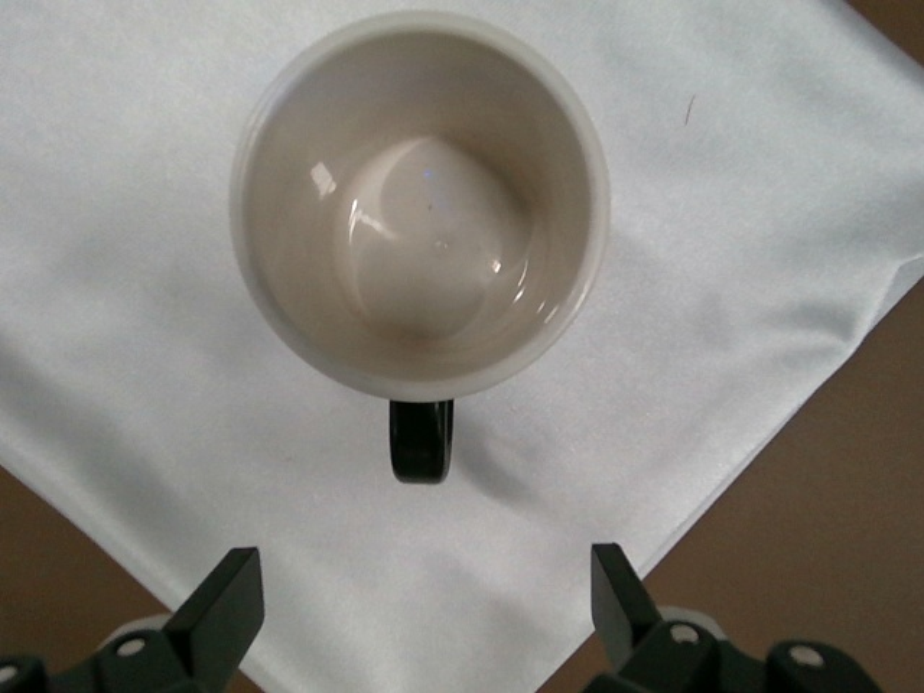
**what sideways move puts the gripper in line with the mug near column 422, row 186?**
left 0.5 cm

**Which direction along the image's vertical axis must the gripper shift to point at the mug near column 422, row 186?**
up

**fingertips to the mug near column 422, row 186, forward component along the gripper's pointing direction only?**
6.9 cm

